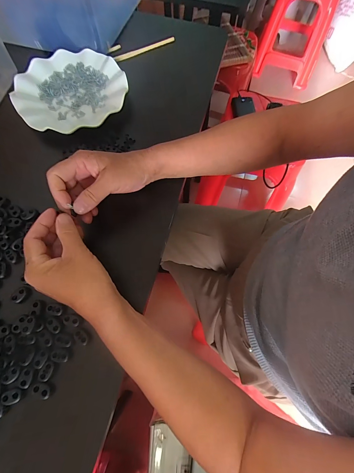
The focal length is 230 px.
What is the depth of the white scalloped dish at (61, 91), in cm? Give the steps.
Opposite edges: (9, 93), (127, 93)
True span ≈ 20.4 cm
Span in pixels = 127 - 9 = 118 px
Depth = focal length · true span / span in pixels = 230 · 20.4 / 118 = 39.8 cm
